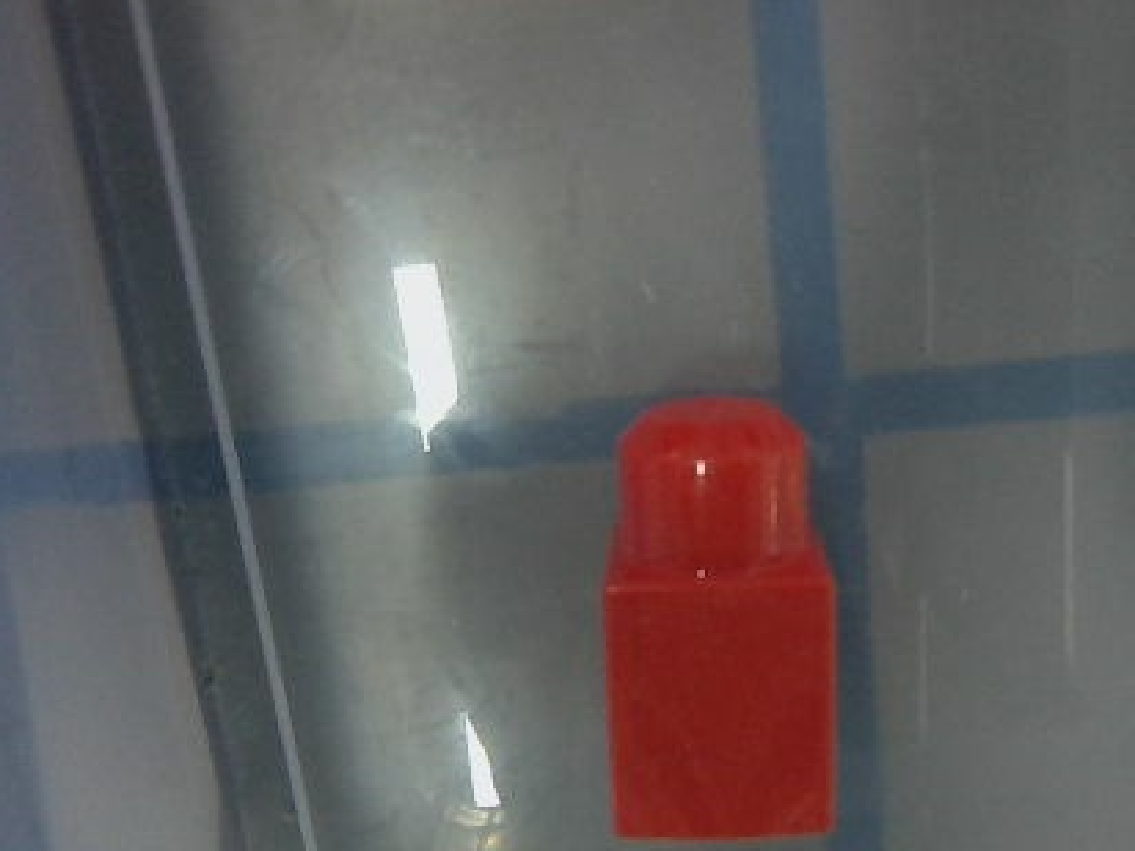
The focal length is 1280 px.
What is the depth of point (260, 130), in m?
0.190
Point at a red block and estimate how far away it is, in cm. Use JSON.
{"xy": [720, 582], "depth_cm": 17.0}
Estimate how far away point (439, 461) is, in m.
0.203
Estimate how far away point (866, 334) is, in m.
0.198
